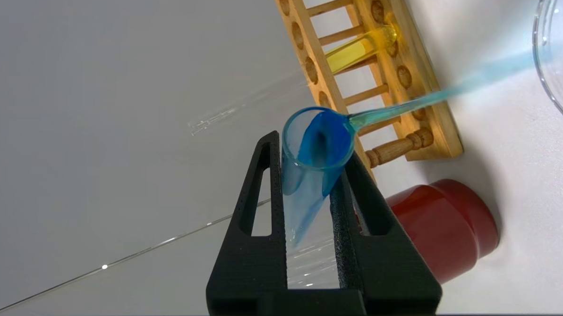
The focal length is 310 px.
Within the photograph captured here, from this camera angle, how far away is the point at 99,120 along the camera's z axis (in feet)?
1.342

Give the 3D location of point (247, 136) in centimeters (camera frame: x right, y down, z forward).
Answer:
(-4.9, -3.1, 43.3)

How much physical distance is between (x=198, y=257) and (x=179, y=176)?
11.5cm

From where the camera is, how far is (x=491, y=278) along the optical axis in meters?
0.267

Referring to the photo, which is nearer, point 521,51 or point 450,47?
point 521,51

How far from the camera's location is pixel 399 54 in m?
0.249

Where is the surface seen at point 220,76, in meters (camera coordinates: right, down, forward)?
(-0.087, -0.117, 0.431)

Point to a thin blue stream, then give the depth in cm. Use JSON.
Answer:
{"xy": [432, 98], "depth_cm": 23.7}

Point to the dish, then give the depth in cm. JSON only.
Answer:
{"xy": [545, 70], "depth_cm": 12.3}

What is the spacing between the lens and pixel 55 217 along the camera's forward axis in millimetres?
399

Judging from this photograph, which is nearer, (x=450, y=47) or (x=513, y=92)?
(x=513, y=92)

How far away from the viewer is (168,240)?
0.417m

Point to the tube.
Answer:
[317,138]

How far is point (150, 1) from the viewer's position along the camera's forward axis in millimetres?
422

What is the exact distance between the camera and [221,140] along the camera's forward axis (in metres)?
0.428

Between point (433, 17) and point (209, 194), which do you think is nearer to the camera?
point (433, 17)

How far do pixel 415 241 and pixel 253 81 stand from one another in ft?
1.006

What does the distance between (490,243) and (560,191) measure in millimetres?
74

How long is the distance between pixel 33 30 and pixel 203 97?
0.793 ft

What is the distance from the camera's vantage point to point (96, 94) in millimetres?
409
